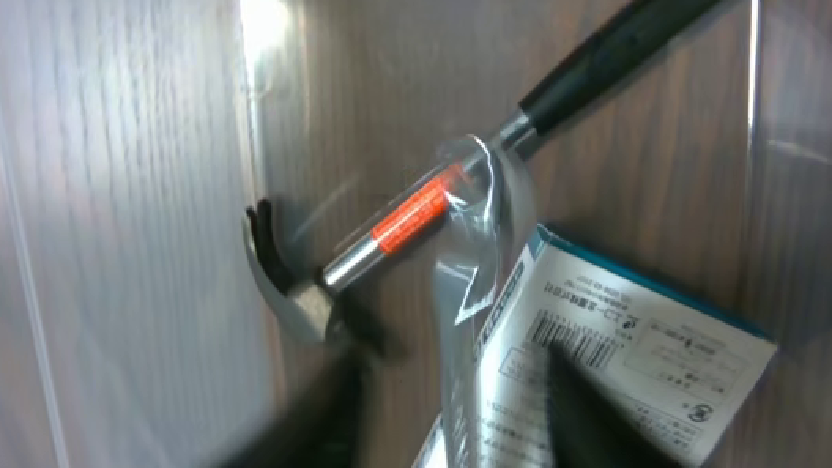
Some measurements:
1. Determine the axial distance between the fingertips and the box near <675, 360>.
about 4.5 cm
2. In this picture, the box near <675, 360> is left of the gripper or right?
right
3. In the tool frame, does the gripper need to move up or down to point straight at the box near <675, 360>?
down
